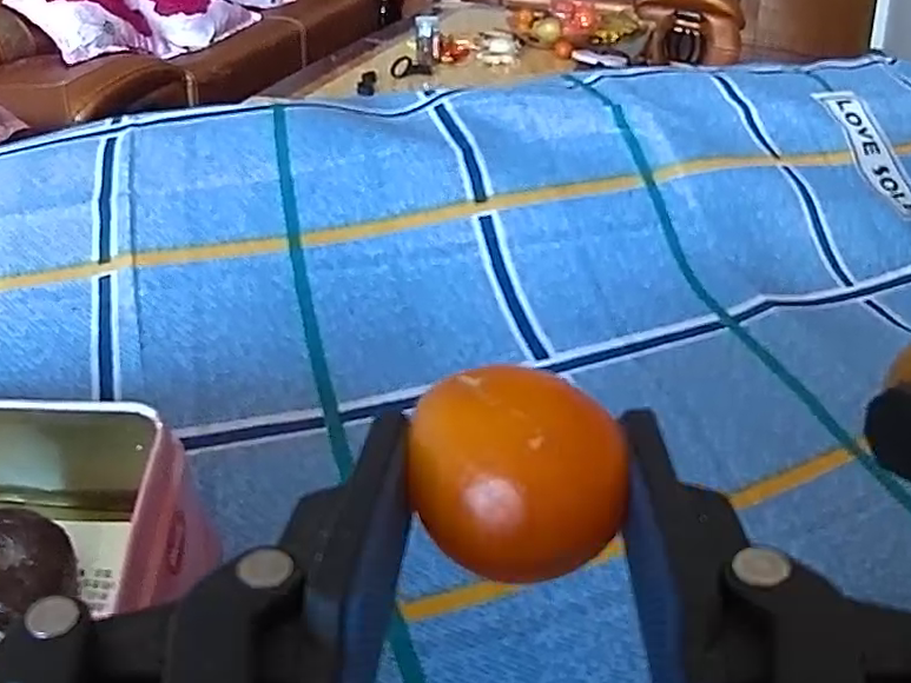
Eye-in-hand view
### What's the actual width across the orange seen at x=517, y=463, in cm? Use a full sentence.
A gripper closing on the orange seen at x=517, y=463 needs an opening of about 3.3 cm.

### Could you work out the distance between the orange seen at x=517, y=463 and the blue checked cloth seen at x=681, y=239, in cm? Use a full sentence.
The direct distance between the orange seen at x=517, y=463 and the blue checked cloth seen at x=681, y=239 works out to 22.7 cm.

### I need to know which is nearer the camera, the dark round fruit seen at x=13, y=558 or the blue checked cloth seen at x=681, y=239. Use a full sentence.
Measured from the camera, the closer of the dark round fruit seen at x=13, y=558 and the blue checked cloth seen at x=681, y=239 is the dark round fruit.

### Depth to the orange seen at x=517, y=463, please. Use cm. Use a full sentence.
From the viewpoint of this photo, the orange seen at x=517, y=463 is 9.9 cm away.

